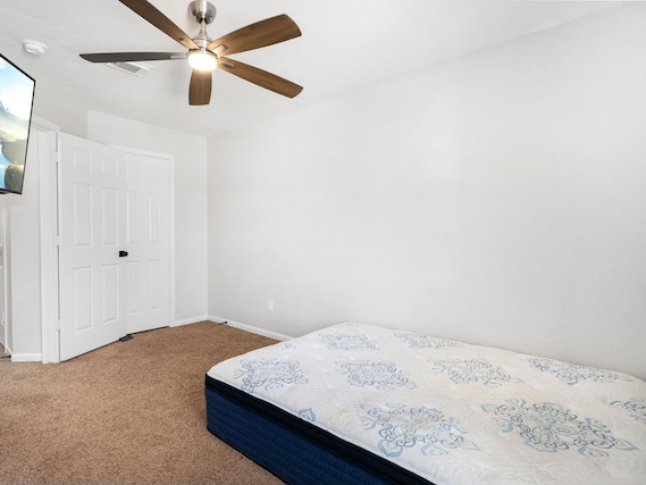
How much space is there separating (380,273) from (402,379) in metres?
1.24

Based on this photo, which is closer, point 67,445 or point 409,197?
point 67,445

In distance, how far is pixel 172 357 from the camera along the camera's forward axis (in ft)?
10.6

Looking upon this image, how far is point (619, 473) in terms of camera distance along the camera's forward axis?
1.18 metres

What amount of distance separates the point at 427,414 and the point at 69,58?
324cm

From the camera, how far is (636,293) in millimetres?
2014

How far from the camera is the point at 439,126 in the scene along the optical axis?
8.87ft

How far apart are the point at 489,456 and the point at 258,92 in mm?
3063

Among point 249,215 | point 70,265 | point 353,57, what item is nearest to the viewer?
point 353,57

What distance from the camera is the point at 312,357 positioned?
7.22 feet

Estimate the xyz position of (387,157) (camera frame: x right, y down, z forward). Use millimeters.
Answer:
(530, -702, 2981)

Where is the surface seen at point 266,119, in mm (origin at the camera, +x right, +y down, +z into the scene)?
(-621, -1333, 3882)

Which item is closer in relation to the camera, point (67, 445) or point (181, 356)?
point (67, 445)

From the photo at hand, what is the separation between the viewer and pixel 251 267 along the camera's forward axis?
4.08 meters

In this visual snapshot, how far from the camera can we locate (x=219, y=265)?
4.45 metres

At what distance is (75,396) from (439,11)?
3.41 meters

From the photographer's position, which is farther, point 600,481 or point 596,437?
point 596,437

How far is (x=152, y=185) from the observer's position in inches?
163

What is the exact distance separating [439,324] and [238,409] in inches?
62.9

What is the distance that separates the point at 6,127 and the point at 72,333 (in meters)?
1.90

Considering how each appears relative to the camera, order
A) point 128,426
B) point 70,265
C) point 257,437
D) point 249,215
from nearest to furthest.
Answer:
point 257,437, point 128,426, point 70,265, point 249,215

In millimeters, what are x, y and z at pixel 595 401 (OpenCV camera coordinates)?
(1237, 723, 1680)

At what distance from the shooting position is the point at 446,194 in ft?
8.76
